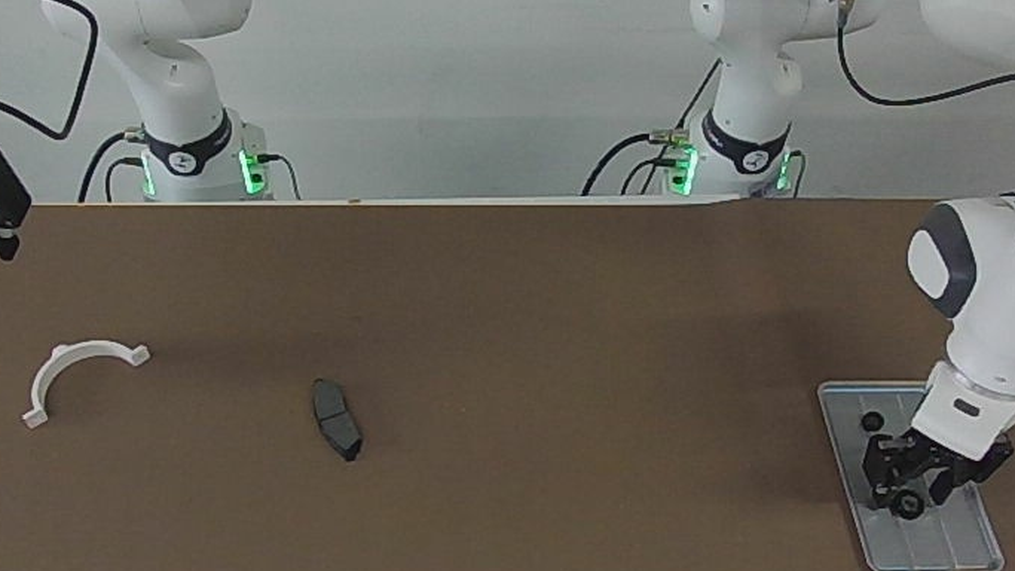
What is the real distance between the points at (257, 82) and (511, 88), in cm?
50.8
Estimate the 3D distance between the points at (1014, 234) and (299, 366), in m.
0.738
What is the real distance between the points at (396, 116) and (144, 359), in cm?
99.9
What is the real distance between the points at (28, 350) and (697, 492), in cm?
79.5
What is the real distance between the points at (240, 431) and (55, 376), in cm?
23.3
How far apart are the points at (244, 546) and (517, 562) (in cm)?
28.4
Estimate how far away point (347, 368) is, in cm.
108.4
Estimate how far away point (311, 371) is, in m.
1.080
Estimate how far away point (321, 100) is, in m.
1.851
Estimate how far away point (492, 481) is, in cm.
99.5
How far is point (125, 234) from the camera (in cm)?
120.9
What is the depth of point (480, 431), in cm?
103.3
